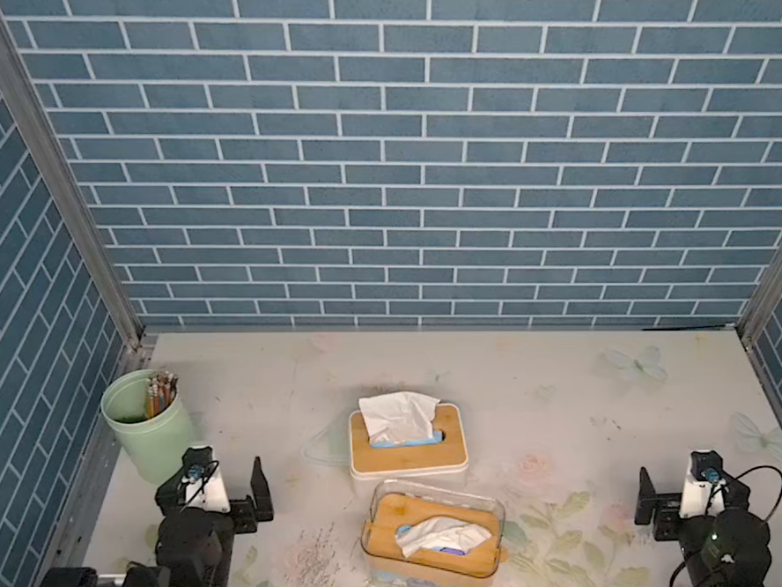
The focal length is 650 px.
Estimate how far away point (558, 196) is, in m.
1.046
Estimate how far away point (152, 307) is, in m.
1.232
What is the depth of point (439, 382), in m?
1.154
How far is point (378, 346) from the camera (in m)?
1.214
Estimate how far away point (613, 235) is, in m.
1.107
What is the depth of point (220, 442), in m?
1.072
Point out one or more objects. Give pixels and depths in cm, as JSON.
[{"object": "pens in cup", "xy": [159, 390], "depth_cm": 90.6}]
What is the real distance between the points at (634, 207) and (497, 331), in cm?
33.8
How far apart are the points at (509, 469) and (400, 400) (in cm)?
22.0
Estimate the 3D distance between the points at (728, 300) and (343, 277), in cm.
72.7
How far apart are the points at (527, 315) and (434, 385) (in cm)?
25.2
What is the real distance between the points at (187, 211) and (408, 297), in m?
0.409
